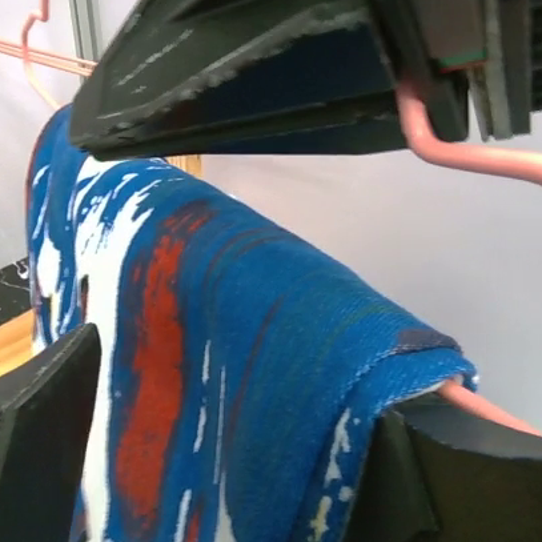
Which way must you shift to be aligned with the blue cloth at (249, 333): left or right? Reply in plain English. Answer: I'd say right.
